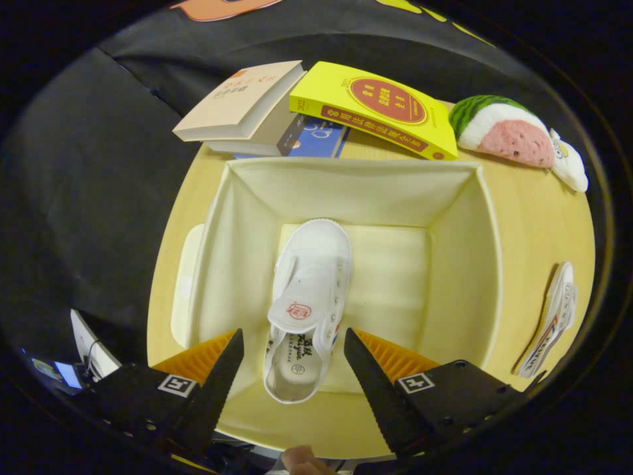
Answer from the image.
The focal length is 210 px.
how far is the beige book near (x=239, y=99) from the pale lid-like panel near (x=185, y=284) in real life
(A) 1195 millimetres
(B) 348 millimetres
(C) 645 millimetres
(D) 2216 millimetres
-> B
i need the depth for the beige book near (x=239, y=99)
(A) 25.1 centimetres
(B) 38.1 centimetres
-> A
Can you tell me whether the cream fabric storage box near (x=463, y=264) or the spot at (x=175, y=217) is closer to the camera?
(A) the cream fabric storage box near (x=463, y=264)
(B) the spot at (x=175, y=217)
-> A
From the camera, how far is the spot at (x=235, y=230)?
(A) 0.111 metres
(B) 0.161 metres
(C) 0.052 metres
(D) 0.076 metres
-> B
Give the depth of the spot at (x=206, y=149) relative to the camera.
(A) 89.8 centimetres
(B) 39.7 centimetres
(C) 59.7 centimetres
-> B
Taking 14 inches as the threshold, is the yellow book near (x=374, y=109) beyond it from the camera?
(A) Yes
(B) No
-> B
